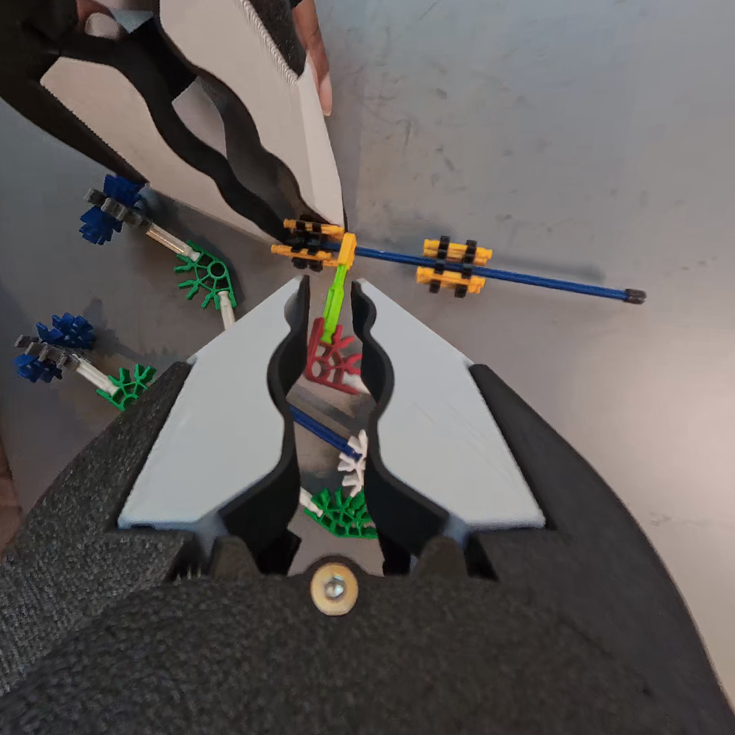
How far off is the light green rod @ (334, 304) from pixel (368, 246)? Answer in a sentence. The distance of pixel (368, 246) from the light green rod @ (334, 304) is about 4.1 cm.
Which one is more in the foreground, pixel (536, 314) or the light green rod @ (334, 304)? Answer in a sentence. Out of pixel (536, 314) and the light green rod @ (334, 304), closest to the camera is the light green rod @ (334, 304).
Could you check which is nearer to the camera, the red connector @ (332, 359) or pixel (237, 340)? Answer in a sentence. Looking at the red connector @ (332, 359) and pixel (237, 340), the camera sits closer to pixel (237, 340).
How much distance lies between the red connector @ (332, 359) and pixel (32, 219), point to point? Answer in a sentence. Pixel (32, 219) lies at a distance from the red connector @ (332, 359) of about 18.6 cm.
